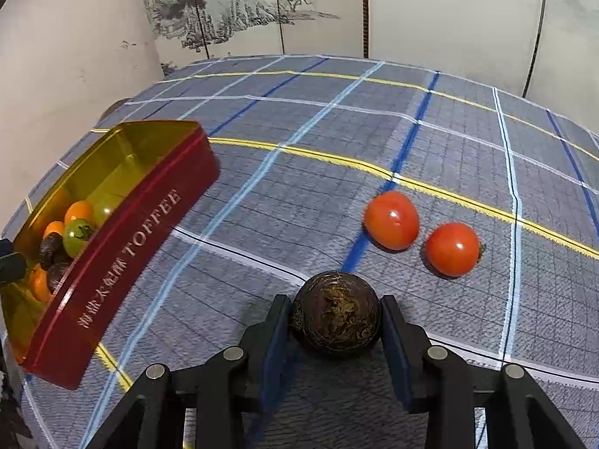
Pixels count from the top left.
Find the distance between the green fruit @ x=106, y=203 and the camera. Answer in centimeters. I'd estimate 16.0 centimeters.
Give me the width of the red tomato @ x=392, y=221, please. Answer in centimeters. Close to 3.3 centimeters.
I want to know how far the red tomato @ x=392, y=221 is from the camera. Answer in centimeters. 14.4 centimeters or so.
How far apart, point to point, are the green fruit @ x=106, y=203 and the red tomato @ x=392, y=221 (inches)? Around 8.6 inches, point to point.
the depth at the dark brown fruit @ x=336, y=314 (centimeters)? Looks like 9.9 centimeters.
